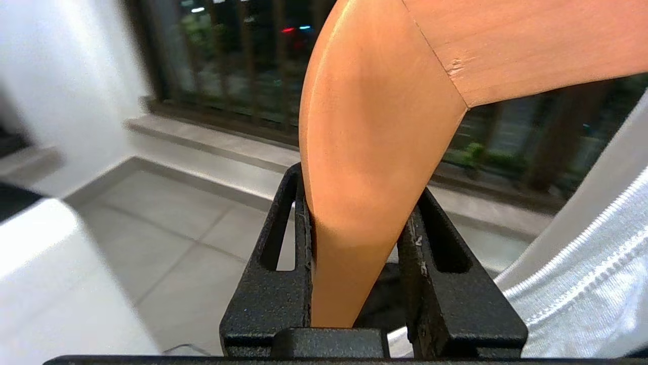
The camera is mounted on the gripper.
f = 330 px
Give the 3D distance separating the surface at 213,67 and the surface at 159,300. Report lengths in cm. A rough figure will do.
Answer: roughly 79 cm
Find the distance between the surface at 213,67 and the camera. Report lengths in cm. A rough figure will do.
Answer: roughly 115 cm
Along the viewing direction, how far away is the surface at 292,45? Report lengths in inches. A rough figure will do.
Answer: roughly 38 in
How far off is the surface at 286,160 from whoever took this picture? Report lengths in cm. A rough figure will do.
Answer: roughly 112 cm
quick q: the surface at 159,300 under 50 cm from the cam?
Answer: no
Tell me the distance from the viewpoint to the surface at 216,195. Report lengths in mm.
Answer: roughly 1384 mm
